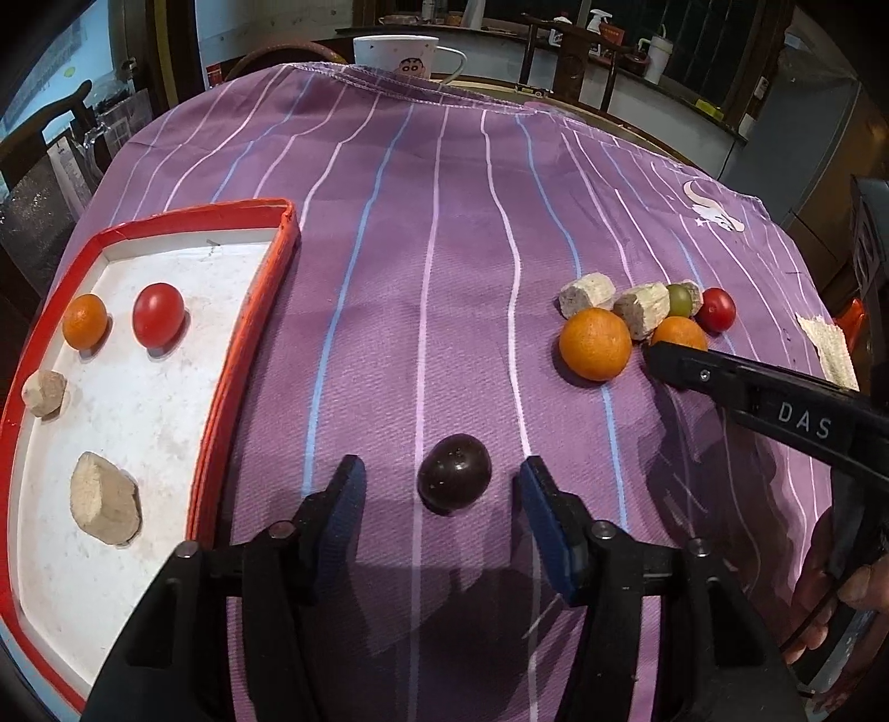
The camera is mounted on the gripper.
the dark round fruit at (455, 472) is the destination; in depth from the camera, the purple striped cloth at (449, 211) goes closer
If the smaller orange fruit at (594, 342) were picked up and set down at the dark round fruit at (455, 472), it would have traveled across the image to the left.
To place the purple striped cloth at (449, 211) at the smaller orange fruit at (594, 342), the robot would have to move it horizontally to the right in the image.
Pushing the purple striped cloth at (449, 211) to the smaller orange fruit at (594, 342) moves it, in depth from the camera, closer
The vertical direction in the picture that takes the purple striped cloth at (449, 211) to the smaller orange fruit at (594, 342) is down.
